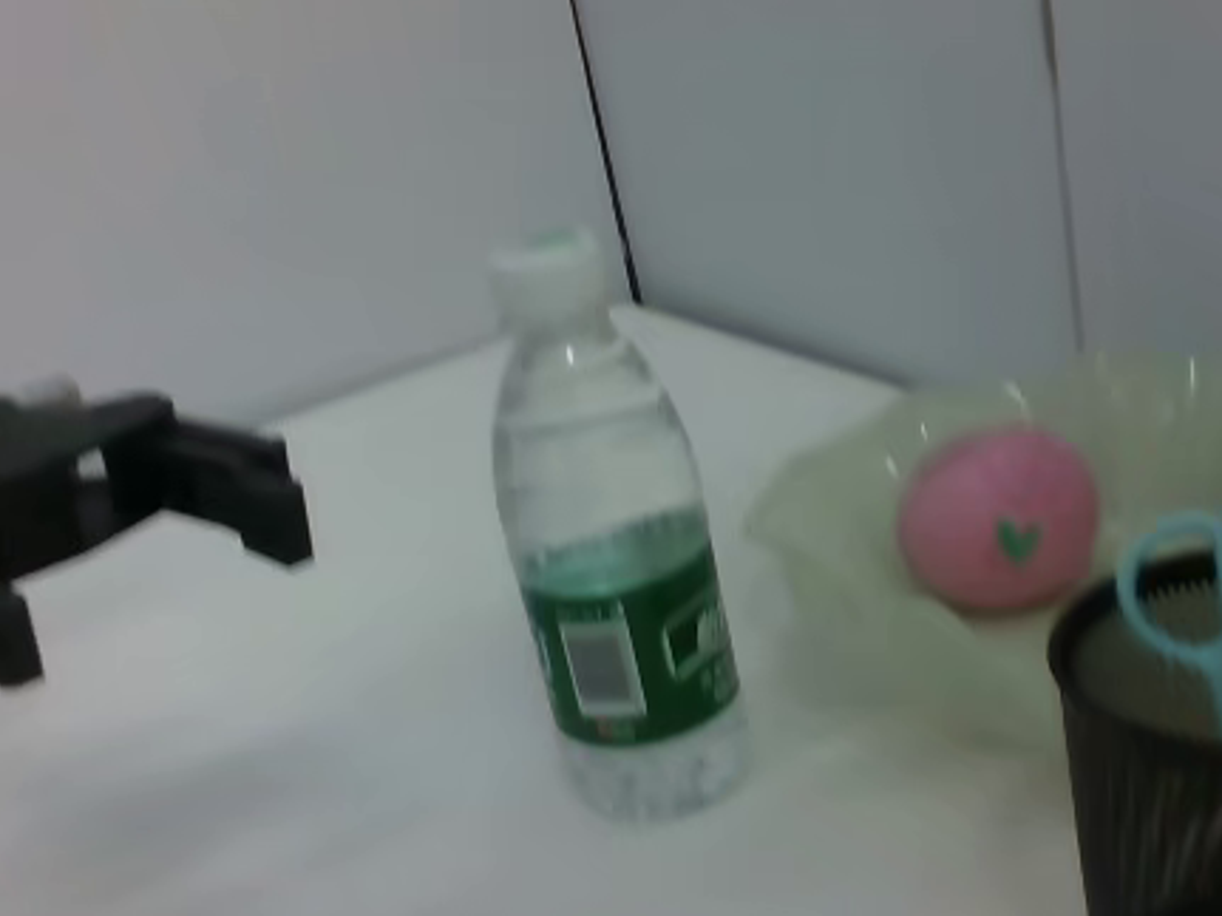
What size is the bottle at pixel (613, 574) along its longest edge? Measure in centimeters. Return JSON.
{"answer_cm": 18}

Hey, how wide's the bottle at pixel (613, 574)? Measure in centimeters. Return JSON.
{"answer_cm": 6}

How much distance separates the camera from the bottle at pixel (613, 574)? Measure in centimeters. Return JSON.
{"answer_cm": 49}

